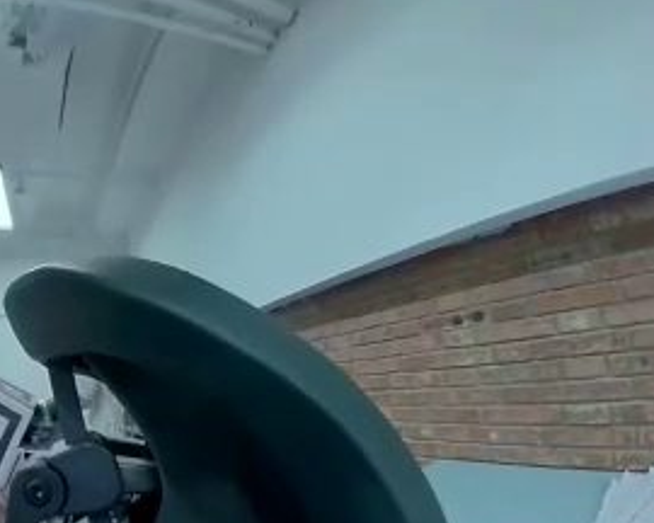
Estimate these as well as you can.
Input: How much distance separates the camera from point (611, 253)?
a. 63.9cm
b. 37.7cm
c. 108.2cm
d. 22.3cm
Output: a.
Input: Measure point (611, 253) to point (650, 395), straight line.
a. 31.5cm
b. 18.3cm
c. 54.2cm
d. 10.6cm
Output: a.
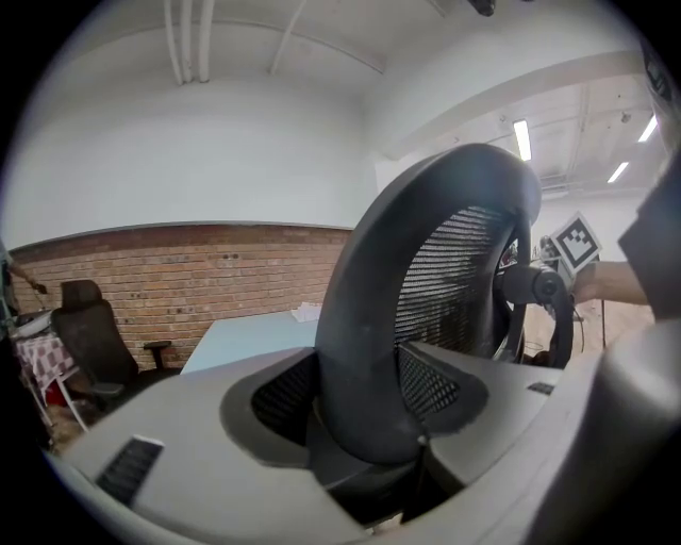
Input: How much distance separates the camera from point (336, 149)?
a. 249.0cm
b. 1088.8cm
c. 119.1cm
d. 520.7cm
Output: c.
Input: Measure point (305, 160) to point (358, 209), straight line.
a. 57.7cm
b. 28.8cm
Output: a.
